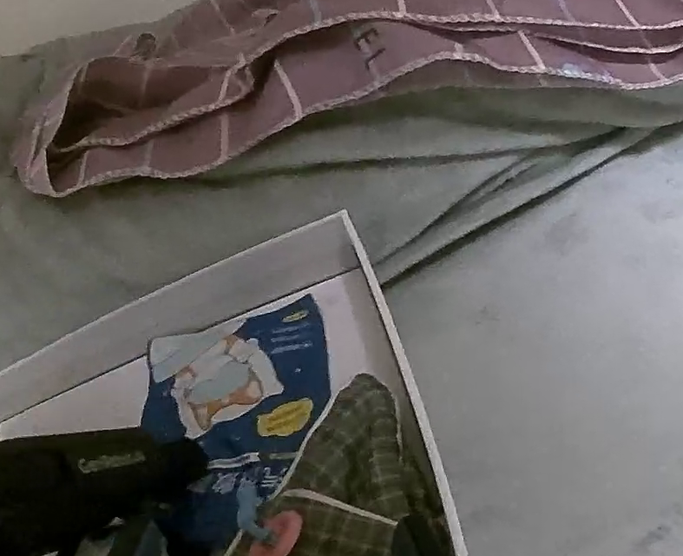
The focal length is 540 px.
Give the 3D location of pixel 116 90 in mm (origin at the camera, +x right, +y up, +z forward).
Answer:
(-138, 127, 310)

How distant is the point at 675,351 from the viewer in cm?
19.8

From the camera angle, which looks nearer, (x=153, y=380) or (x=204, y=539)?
(x=204, y=539)

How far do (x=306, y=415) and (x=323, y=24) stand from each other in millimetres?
181

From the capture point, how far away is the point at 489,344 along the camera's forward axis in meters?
0.240

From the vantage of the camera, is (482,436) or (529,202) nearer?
(482,436)

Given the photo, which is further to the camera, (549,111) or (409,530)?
(549,111)

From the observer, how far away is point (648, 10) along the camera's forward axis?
23.4 centimetres

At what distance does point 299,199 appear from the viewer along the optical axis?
0.858ft

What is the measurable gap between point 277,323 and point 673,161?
264 millimetres

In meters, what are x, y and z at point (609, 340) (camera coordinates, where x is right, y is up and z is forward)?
(0.120, -0.022, 0.216)

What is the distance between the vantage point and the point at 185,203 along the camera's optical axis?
259mm

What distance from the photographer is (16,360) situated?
10.75 inches

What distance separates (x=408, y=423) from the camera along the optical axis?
189mm

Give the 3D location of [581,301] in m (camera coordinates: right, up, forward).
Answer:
(0.114, -0.006, 0.238)

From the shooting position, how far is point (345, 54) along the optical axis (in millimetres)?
241

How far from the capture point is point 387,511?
0.504ft

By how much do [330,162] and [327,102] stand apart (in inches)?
1.19

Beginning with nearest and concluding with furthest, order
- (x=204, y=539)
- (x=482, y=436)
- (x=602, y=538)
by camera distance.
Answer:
1. (x=602, y=538)
2. (x=204, y=539)
3. (x=482, y=436)

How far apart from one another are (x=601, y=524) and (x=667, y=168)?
226 millimetres

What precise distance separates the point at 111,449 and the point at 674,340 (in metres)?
0.224

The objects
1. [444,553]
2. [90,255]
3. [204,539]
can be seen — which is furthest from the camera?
[90,255]

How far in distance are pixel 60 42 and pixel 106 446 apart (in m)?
0.898
